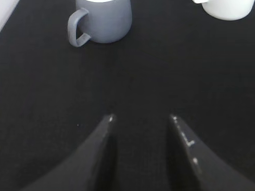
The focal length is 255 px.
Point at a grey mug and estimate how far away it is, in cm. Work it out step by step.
Pixel: (101, 8)
Opposite edges: (75, 11), (131, 4)
Size in pixels = √((131 − 75)² + (11 − 4)²) = 56 px
True size ≈ 8.7 cm
Distance = focal length × true size ÷ size in pixels = 255 × 8.7 ÷ 56 = 39.6 cm
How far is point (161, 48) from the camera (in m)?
0.401
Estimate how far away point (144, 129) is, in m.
0.307
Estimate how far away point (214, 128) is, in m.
0.307
